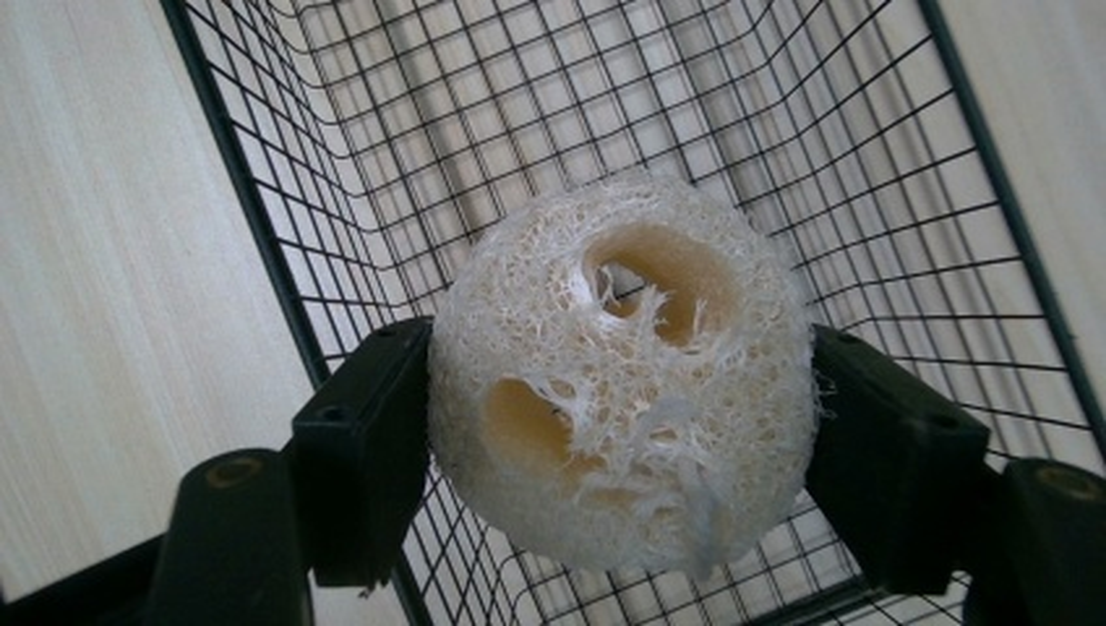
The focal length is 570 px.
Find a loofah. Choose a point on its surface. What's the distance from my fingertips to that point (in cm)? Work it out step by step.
Where the fingertips would meet: pixel (596, 345), depth: about 11.2 cm
Loofah: pixel (624, 402), depth: about 6.9 cm
Ahead = object depth - fingertip depth = 6.9 - 11.2 = -4.3 cm
Right of the fingertips: about 0.0 cm
Down from the fingertips: about 0.4 cm
Distance = sqrt(ahead^2 + right^2 + down^2) = sqrt((-4.3)^2 + 0.0^2 + 0.4^2) = 4.3 cm
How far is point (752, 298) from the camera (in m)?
0.072
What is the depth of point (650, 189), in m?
0.074
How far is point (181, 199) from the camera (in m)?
0.190
